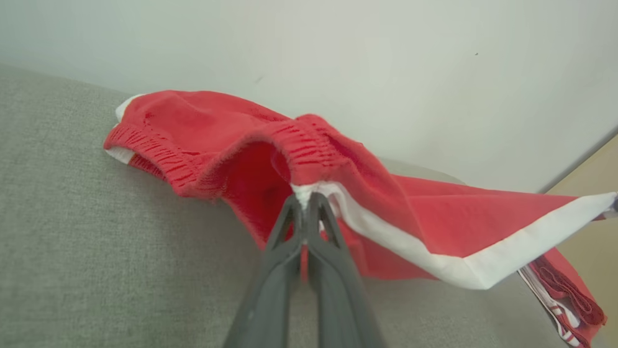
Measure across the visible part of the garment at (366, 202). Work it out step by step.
Real span ≈ 32.0 cm
Edges: (108, 136), (550, 249)
Span in pixels = sqrt((550 - 108)^2 + (249 - 136)^2) = 456 px
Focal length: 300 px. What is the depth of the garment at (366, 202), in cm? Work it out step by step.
Distance from the camera = focal length * real span / span in pixels = 300 * 32.0 / 456 = 21.1 cm
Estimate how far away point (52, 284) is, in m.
0.131
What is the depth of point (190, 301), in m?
0.159
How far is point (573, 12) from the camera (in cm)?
59.7
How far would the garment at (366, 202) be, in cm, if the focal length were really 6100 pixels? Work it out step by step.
Distance from the camera = focal length * real span / span in pixels = 6100 * 32.0 / 456 = 428.1 cm
